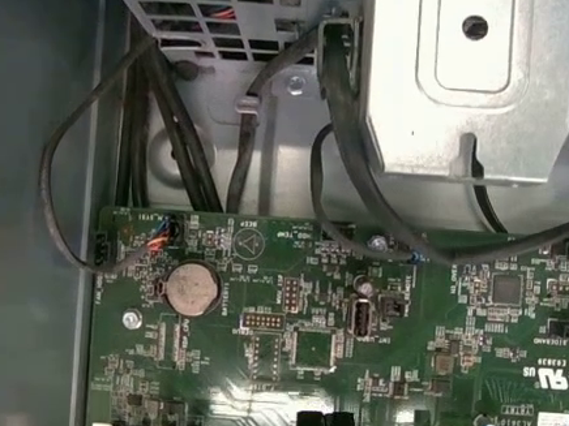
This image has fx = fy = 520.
(1) Camera-to-spot at pixel (x=367, y=189) range (mm)?
Solution: 141
(2) ok so the spot at pixel (x=349, y=319) and the spot at pixel (x=437, y=167), which one is further away from the camera in this shot
Solution: spot at pixel (x=349, y=319)
(3) Judging by depth only, is the spot at pixel (x=111, y=116) nearer to the viewer than the spot at pixel (x=457, y=28)? True or false?
Solution: False.
(4) From this vantage point, how far off is the motherboard seen at (x=273, y=374) (mm)?
Solution: 201
(5) Give the depth of the spot at pixel (x=116, y=215) relative to the camera. [mm]
Solution: 206
(6) How far off is the spot at pixel (x=517, y=296) from whoever took this picture (mm)?
Solution: 199
